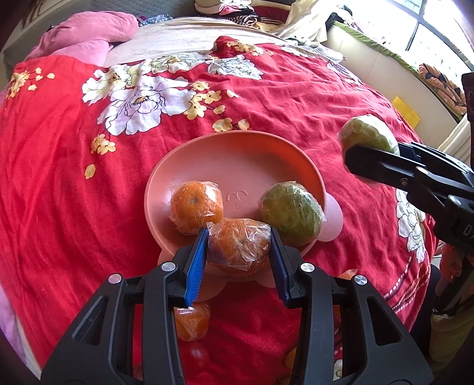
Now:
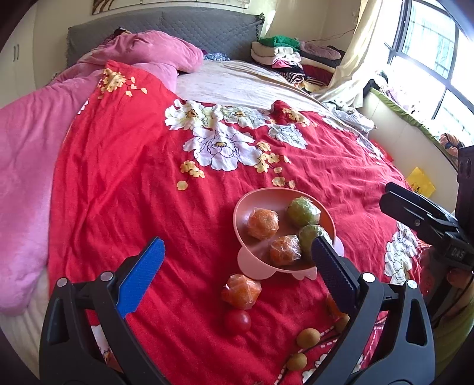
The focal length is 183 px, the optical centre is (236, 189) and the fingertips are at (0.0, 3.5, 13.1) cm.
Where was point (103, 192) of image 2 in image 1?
[24, 211]
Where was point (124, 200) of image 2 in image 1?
[42, 212]
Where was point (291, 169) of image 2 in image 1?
[240, 105]
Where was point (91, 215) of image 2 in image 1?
[21, 244]
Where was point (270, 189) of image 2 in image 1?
[205, 138]
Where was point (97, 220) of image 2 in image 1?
[26, 247]
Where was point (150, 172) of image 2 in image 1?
[62, 166]
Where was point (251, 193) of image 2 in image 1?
[175, 152]
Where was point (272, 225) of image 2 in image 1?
[206, 208]
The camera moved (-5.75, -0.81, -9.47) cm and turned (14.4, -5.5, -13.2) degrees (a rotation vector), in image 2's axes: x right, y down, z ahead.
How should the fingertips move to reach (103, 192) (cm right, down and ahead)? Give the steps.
In image 1: (24, 211)
Lens distortion: too large to triangulate
Depth by eye ≈ 21.9 cm
Right of the camera ≈ -19.9 cm
Down from the camera ≈ 0.4 cm
Offset = (right, down, depth) − fingertips = (-19.9, 0.4, 21.9) − (0.0, 3.5, 13.1) = (-19.9, -3.1, 8.8) cm
Between the fingers? no
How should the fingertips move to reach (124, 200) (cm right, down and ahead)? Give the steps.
In image 1: (42, 212)
Lens distortion: too large to triangulate
Depth by eye ≈ 22.9 cm
Right of the camera ≈ -16.4 cm
Down from the camera ≈ 1.5 cm
Offset = (right, down, depth) − fingertips = (-16.4, 1.5, 22.9) − (0.0, 3.5, 13.1) = (-16.4, -2.0, 9.8) cm
Between the fingers? no
